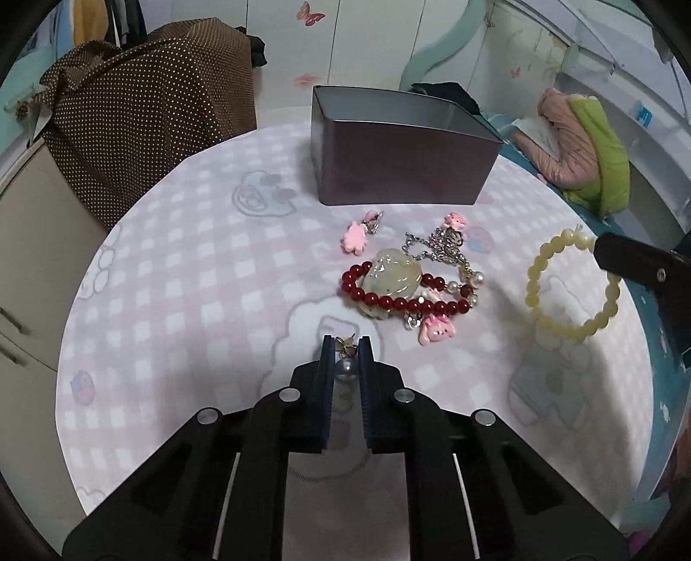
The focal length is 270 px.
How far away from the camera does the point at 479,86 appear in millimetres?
1097

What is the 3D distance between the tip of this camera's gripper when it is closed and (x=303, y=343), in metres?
0.021

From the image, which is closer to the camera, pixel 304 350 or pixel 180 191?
pixel 304 350

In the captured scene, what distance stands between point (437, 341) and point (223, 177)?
0.213 meters

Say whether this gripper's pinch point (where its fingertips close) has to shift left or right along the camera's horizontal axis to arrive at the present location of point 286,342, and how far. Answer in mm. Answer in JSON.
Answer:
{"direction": "left", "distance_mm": 30}

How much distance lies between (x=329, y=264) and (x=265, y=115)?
46.26 inches

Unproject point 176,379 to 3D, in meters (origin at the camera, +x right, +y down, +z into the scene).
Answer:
(-0.087, 0.053, 0.109)

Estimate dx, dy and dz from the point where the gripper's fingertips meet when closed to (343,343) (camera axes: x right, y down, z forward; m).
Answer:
(-0.001, -0.001, 0.002)

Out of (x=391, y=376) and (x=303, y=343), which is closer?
(x=391, y=376)

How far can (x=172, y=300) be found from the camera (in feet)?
0.440

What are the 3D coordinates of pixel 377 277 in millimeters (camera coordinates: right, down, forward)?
(17, 0, 145)

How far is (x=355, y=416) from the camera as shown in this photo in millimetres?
112

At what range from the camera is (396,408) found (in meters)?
0.074

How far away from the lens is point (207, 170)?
0.687 ft

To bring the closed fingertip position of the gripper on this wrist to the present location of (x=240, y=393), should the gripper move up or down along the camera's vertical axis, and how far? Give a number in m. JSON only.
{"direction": "down", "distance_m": 0.021}

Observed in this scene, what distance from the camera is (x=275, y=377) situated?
0.119 metres

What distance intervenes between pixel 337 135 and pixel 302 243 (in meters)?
0.073

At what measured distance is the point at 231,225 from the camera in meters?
0.172

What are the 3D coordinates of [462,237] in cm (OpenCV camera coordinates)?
(8.9, -3.1, 18.9)

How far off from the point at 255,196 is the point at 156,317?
0.116 metres

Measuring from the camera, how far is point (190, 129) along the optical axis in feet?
1.393

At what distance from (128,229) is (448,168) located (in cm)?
26.1

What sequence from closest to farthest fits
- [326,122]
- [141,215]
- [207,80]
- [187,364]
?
[187,364] < [326,122] < [141,215] < [207,80]

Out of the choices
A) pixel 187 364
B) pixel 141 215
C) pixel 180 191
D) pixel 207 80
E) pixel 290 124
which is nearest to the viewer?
pixel 187 364

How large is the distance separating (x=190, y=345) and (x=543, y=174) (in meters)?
1.435

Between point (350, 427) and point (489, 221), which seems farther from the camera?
point (489, 221)

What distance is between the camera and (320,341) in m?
0.133
